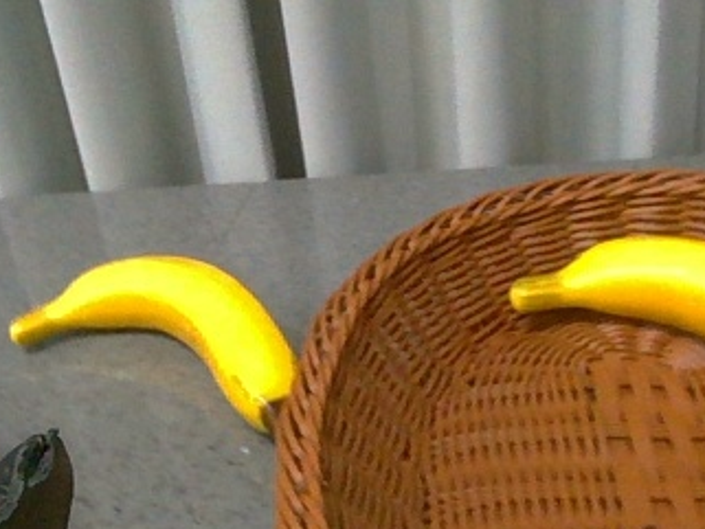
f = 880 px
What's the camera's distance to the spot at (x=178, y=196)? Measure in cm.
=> 64.1 cm
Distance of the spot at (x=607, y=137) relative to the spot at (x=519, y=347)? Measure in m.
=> 0.304 m
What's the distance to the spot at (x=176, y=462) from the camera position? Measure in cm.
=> 37.6 cm
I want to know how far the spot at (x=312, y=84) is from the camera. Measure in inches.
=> 24.5 in
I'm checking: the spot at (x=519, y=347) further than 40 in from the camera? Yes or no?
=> No
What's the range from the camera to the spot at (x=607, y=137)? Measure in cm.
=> 65.1 cm
